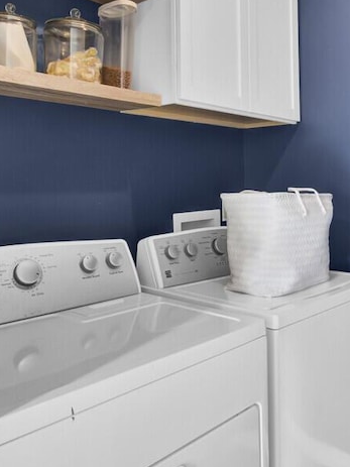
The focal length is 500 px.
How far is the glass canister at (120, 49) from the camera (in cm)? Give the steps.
Edges: (118, 0), (111, 86)
Physical size ≈ 29.8 cm
Size in the image = √((118 - 111)² + (86 - 0)²) = 86 px
Distance = focal length · physical size / size in the image = 500 · 29.8 / 86 = 173.3 cm
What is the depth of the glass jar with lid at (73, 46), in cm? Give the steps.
Edges: (73, 8), (73, 79)
Physical size ≈ 21.4 cm
Size in the image = 79 - 8 = 71 px
Distance = focal length · physical size / size in the image = 500 · 21.4 / 71 = 150.7 cm
